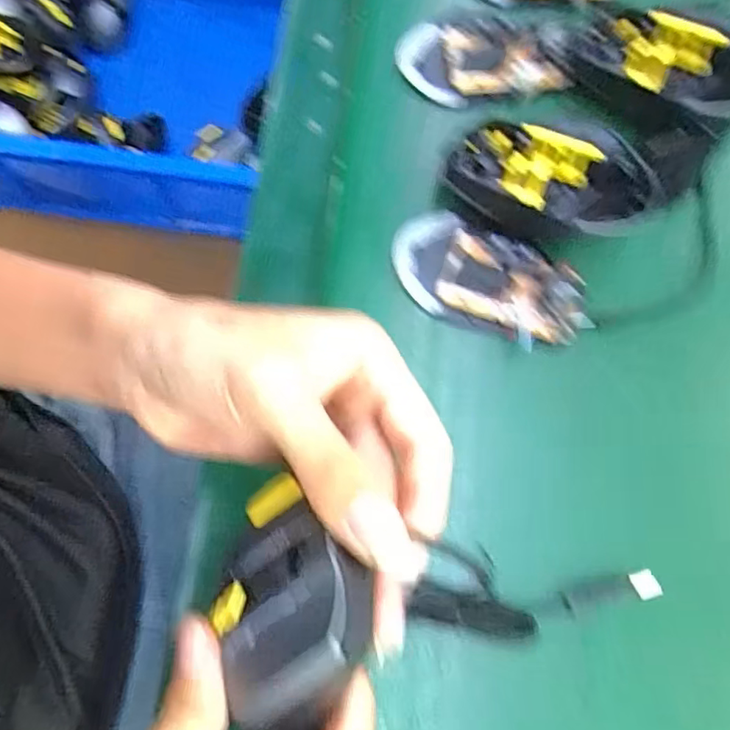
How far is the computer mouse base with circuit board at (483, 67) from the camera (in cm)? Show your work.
Edges: (396, 68), (549, 51)
True size ≈ 10.2 cm
Size in the image = √((549 − 396)² + (68 − 51)²) = 154 px
Focal length ≈ 580 px
Distance from the camera = focal length × true size / size in the image = 580 × 10.2 / 154 = 38.4 cm
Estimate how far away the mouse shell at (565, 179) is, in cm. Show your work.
Edges: (442, 173), (662, 193)
True size ≈ 13.0 cm
Size in the image = √((662 − 442)² + (193 − 173)²) = 221 px
Distance from the camera = focal length × true size / size in the image = 580 × 13.0 / 221 = 34.1 cm
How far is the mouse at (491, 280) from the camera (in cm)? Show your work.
Edges: (392, 243), (591, 329)
True size ≈ 12.5 cm
Size in the image = √((591 − 392)² + (329 − 243)²) = 217 px
Distance from the camera = focal length × true size / size in the image = 580 × 12.5 / 217 = 33.4 cm
